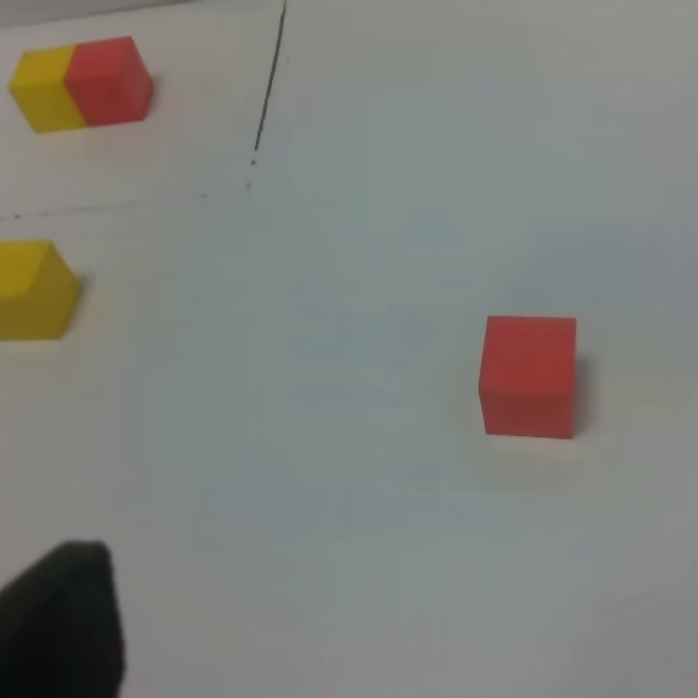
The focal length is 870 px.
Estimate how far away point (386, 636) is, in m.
0.350
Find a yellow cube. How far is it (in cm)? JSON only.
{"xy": [19, 288], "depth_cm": 46.7}
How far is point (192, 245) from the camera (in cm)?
52.0
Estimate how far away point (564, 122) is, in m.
0.519
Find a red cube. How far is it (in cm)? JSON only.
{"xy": [528, 375], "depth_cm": 37.0}
